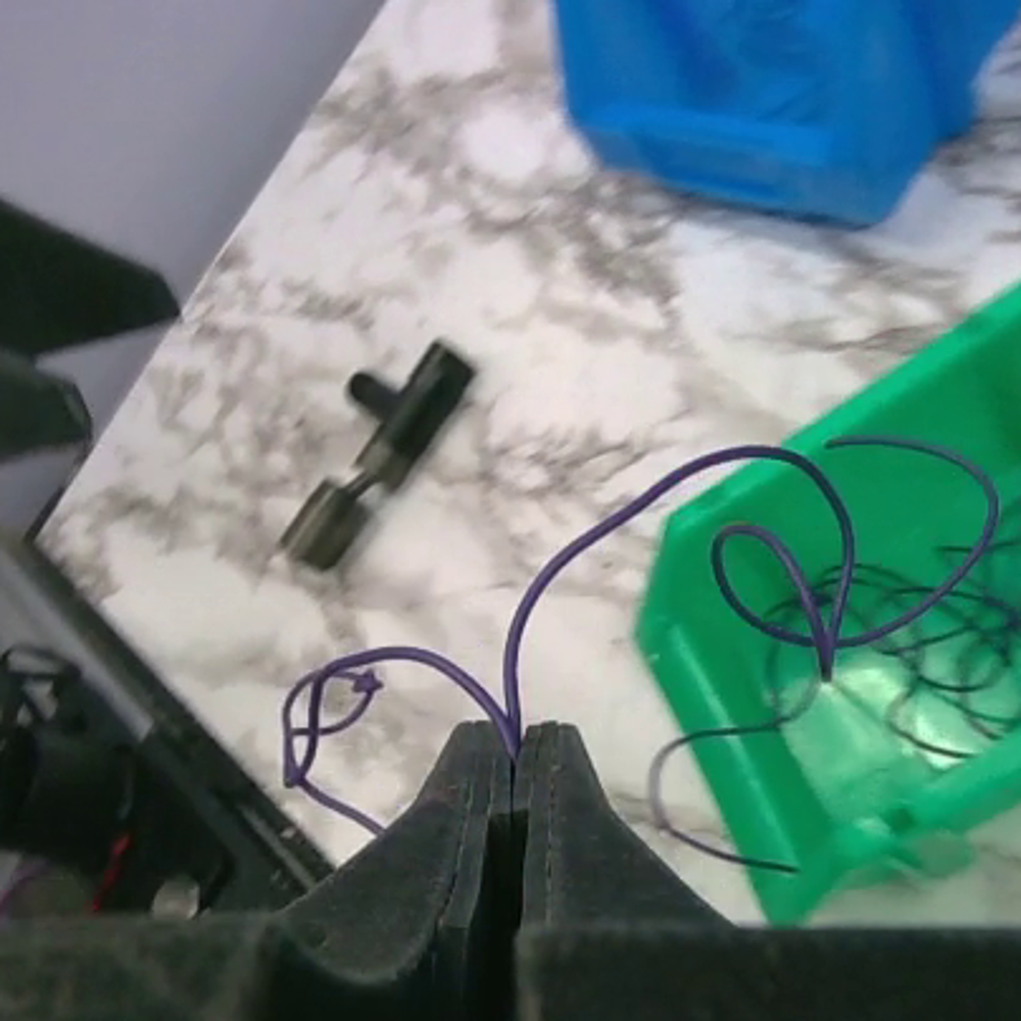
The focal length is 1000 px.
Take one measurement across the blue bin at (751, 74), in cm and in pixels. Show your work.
Physical span ≈ 16.4 cm
Opposite edges: (572, 112), (971, 112)
Span in the image = 971 − 572 = 399 px
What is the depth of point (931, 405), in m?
0.293
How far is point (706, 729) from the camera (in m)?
0.323
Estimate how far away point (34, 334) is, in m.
0.258
